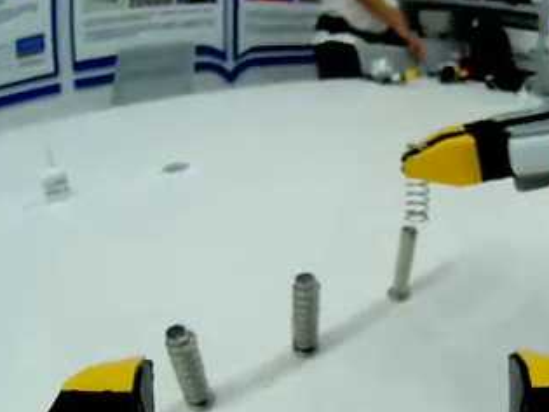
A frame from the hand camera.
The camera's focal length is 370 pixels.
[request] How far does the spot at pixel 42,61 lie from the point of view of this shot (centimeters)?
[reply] 165.4cm
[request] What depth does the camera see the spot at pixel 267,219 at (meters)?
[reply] 0.378m
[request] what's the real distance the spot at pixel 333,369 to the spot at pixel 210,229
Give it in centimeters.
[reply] 19.8cm
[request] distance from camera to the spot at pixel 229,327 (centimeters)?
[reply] 24.4cm
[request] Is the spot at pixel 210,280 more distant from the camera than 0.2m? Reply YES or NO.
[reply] YES
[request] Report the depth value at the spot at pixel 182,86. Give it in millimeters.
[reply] 1648mm
